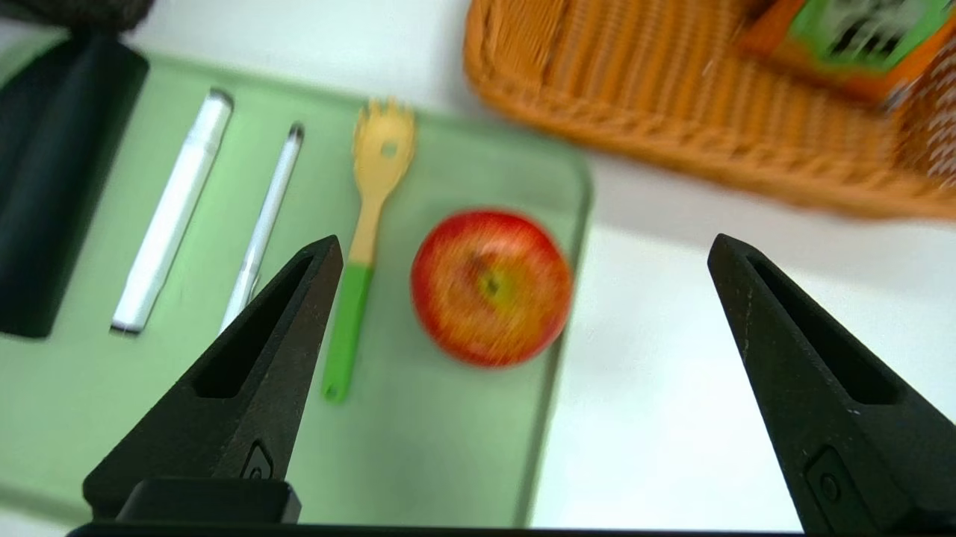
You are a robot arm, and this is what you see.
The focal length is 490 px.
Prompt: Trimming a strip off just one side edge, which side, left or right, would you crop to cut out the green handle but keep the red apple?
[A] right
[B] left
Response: B

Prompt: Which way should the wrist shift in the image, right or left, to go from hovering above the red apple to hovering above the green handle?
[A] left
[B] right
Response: A

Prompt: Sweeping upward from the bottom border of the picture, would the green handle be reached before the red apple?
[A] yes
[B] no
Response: A

